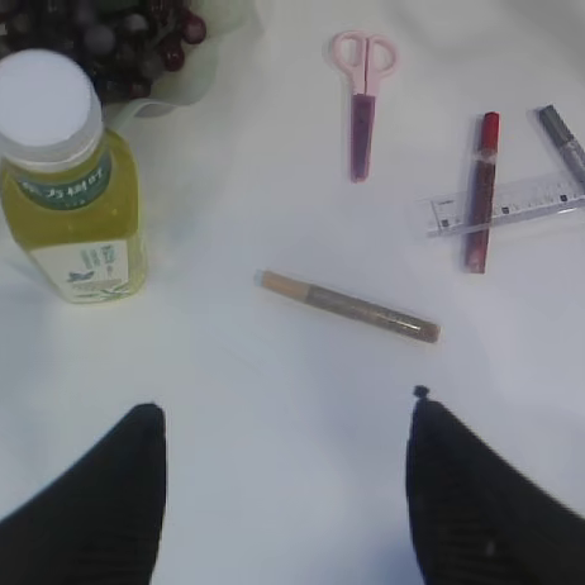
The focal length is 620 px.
The bottle lies ahead of the gripper tips, along the gripper axis, by 13.5cm.
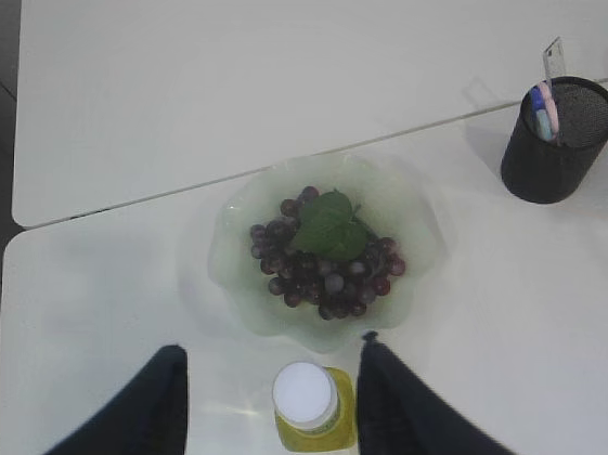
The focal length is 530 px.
The bottle lies ahead of the gripper tips, along the gripper axis, by 17.6cm.
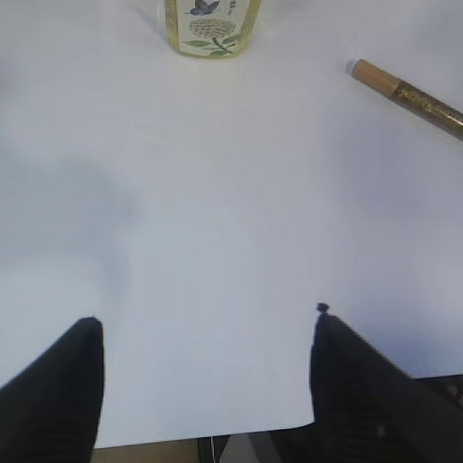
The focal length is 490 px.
The gold glue pen lies ahead of the gripper tips, along the gripper axis, by 25.8cm.
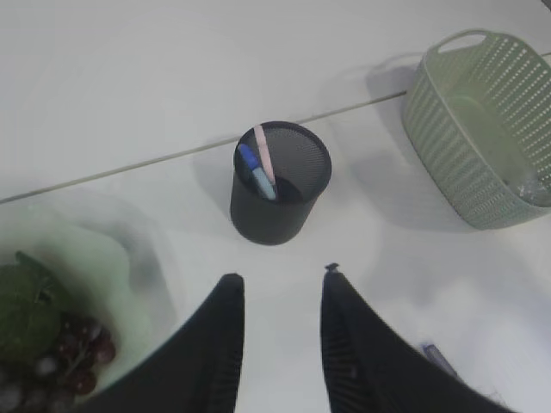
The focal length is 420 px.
The pen holder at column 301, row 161 lies ahead of the gripper tips, along the gripper axis, by 25.9cm.
